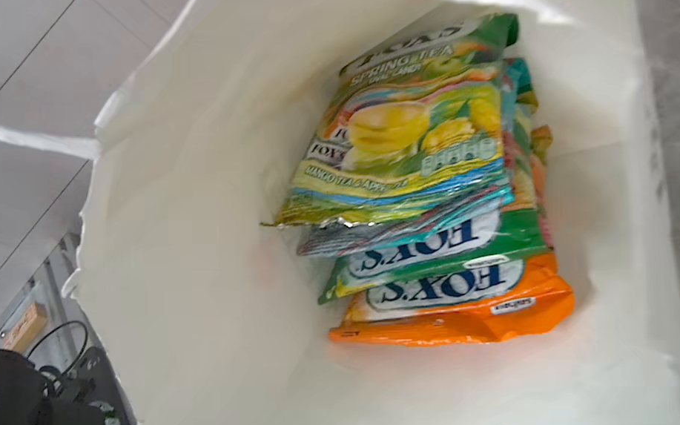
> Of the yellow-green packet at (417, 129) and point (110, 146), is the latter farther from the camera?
no
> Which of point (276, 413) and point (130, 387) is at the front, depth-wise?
point (130, 387)
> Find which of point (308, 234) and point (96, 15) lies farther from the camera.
point (96, 15)
